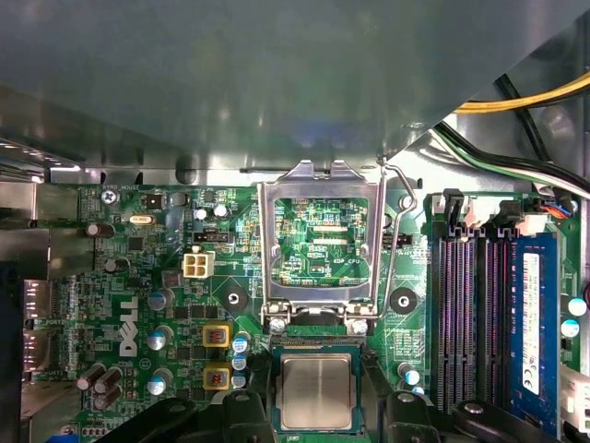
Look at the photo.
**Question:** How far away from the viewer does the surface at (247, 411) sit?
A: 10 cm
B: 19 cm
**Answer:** A: 10 cm

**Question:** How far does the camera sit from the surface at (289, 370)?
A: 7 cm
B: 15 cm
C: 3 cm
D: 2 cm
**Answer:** B: 15 cm

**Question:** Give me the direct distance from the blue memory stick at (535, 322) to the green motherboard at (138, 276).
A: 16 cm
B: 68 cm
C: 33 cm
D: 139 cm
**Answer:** A: 16 cm

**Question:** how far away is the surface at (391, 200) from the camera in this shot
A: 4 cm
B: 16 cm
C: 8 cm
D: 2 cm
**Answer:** B: 16 cm

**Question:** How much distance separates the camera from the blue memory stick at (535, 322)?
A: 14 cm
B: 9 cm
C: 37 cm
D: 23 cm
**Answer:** A: 14 cm

